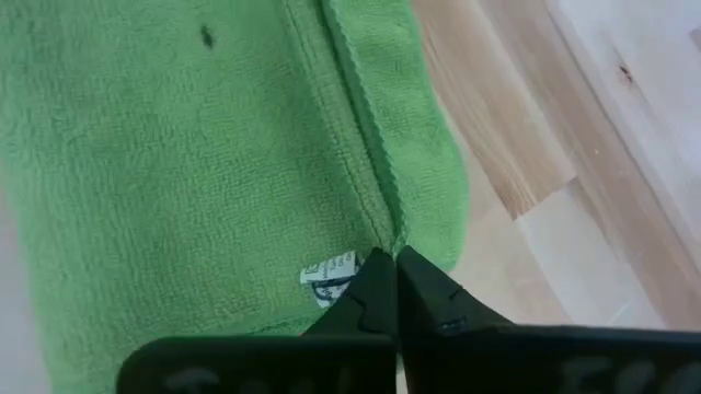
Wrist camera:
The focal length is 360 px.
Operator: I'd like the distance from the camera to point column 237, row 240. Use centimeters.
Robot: 12.3 cm
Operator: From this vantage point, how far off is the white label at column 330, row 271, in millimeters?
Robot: 122 mm
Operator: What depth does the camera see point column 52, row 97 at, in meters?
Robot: 0.118 m
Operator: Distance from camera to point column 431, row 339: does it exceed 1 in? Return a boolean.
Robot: true
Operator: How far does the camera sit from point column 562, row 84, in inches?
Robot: 7.0 in
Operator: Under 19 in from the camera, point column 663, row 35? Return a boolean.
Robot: true
